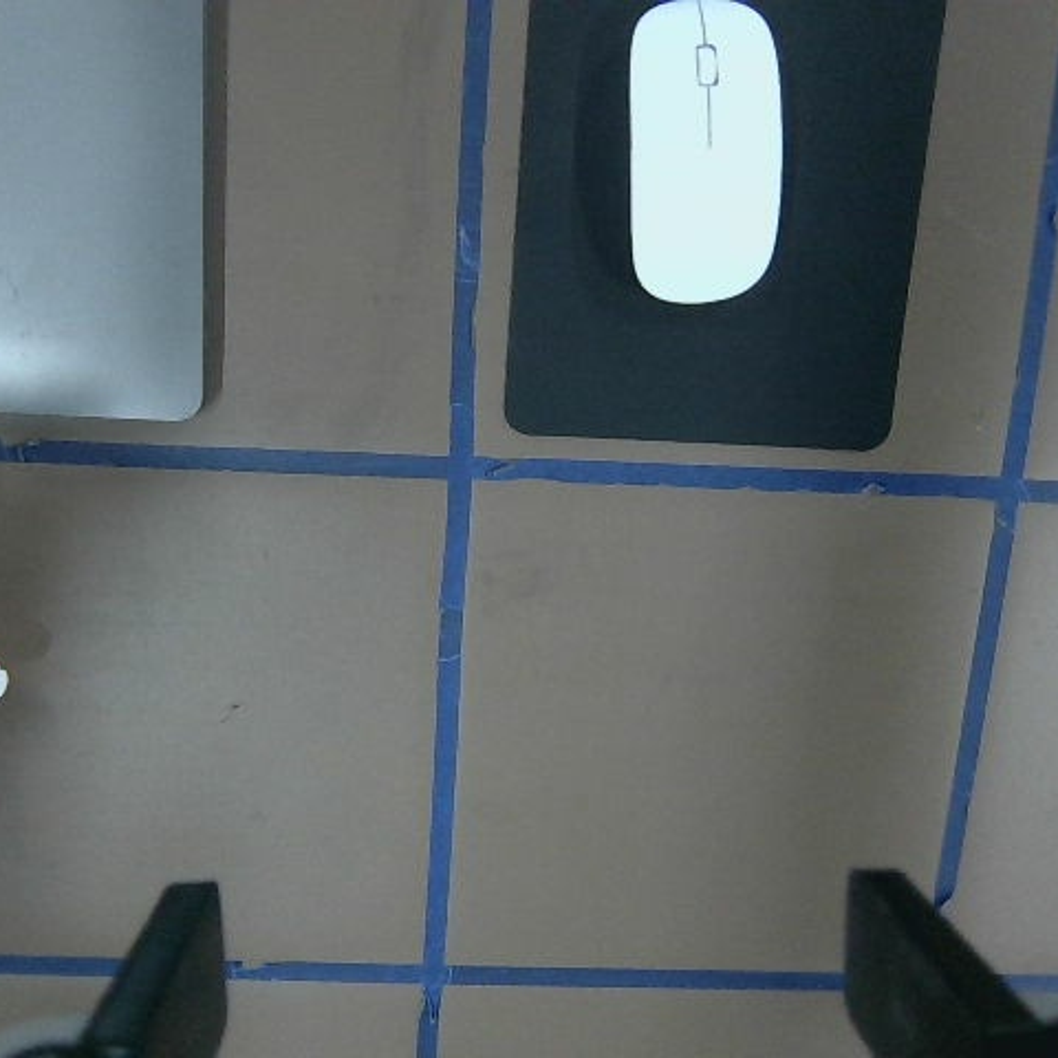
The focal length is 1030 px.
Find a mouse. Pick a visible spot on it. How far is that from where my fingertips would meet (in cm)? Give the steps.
Where the fingertips would meet: at (527, 898), depth ≈ 16.0 cm
Mouse: at (704, 67), depth ≈ 38.3 cm
Forward = object depth − fingertip depth = 38.3 − 16.0 = 22.3 cm
Right of the fingertips ≈ 8.3 cm
Down from the fingertips ≈ -23.0 cm
Distance = √(forward² + right² + down²) = √(22.3² + 8.3² + (-23.0)²) = 33.1 cm
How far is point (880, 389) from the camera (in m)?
0.43
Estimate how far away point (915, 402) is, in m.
0.43
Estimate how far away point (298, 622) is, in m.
0.44
